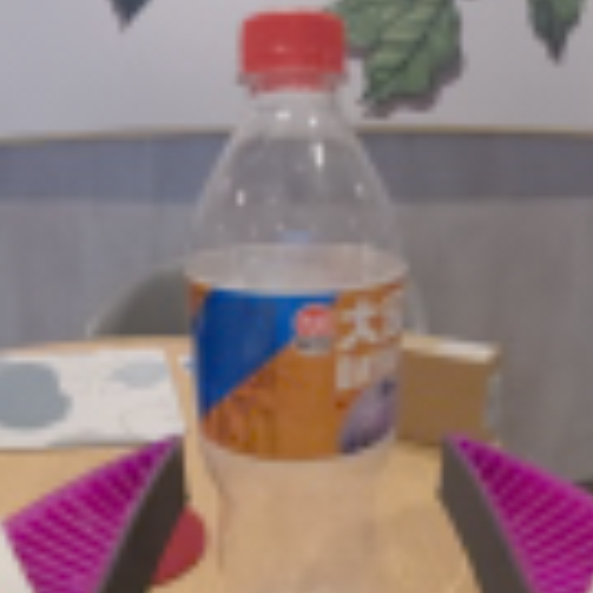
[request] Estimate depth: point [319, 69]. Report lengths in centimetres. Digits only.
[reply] 15.1
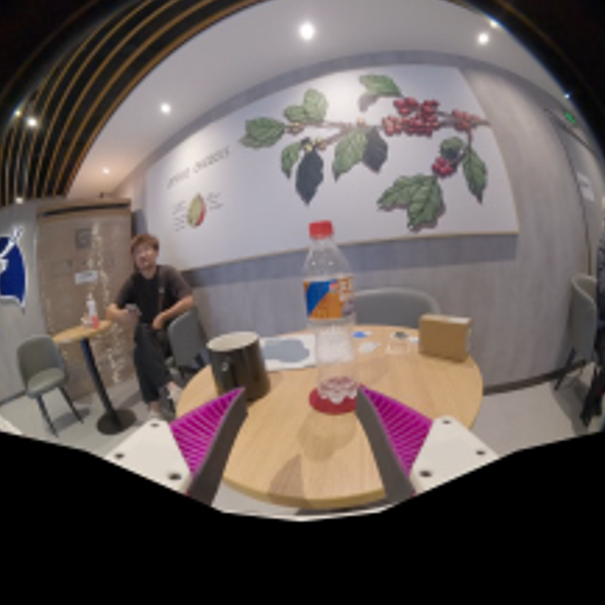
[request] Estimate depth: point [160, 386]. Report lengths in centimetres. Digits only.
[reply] 132.1
